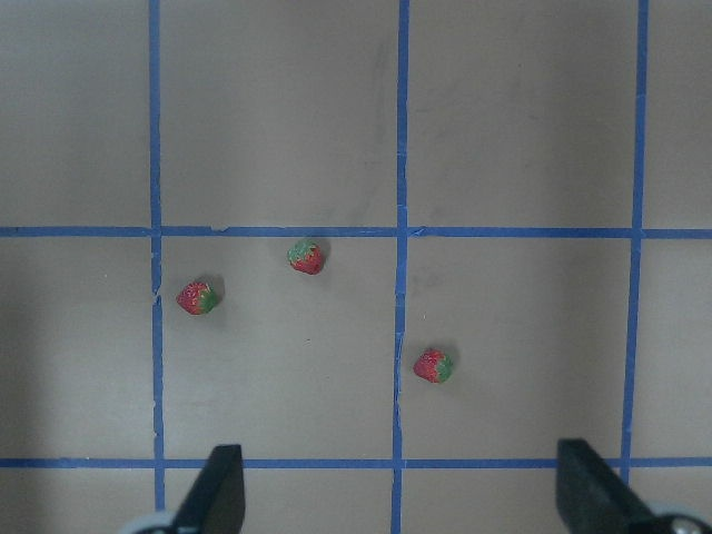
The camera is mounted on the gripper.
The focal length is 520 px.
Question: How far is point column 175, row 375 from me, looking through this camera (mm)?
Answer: 515

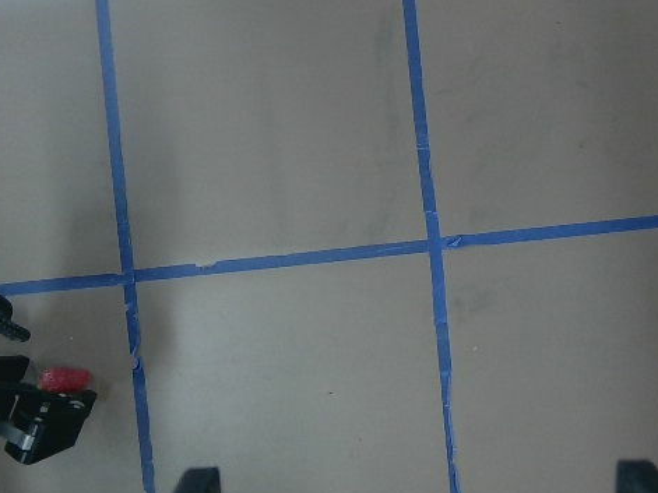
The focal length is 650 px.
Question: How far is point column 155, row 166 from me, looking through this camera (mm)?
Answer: 516

